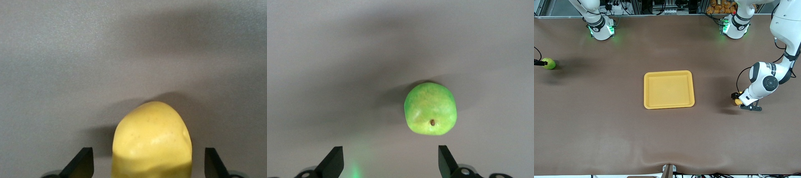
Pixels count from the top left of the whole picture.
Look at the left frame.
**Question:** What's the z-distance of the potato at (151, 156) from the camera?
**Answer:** 12.4 centimetres

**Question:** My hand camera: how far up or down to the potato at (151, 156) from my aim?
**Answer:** up: 2.2 centimetres

